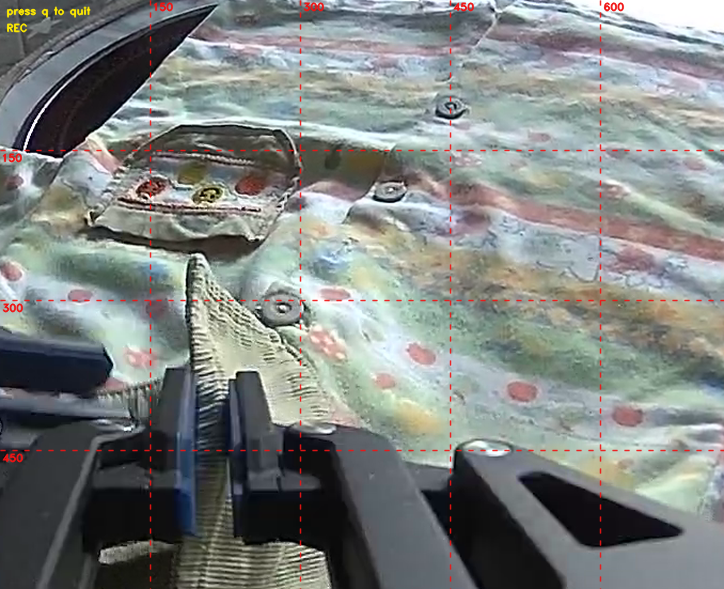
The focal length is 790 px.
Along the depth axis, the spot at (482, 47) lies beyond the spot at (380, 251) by ninety-nine millimetres.
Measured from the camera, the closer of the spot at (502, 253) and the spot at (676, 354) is the spot at (676, 354).
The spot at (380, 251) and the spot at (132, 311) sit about ninety-two millimetres from each other.
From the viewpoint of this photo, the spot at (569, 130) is three hundred thirty-four millimetres away.
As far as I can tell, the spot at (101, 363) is two hundred twenty-one millimetres from the camera.
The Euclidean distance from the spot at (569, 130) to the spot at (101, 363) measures two hundred twenty-one millimetres.
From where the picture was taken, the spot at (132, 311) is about two hundred seventy-six millimetres away.
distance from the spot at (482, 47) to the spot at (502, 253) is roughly one hundred fifty-one millimetres
